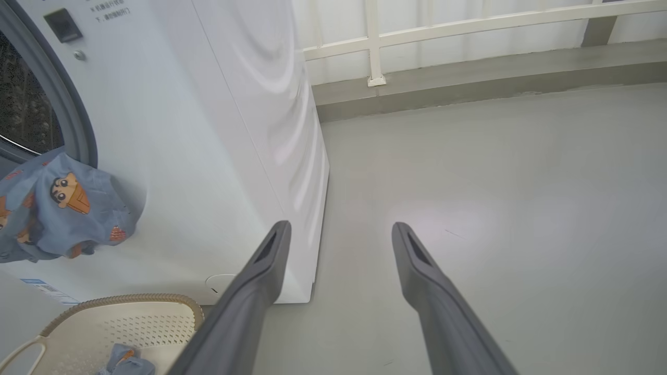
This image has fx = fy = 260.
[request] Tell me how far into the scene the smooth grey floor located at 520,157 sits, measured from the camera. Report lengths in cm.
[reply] 59.4 cm.
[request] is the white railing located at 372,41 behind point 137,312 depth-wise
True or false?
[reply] True.
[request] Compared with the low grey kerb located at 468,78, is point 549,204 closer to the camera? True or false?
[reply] True.
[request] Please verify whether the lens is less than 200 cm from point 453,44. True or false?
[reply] True.
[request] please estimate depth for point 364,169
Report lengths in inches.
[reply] 26.4 in.
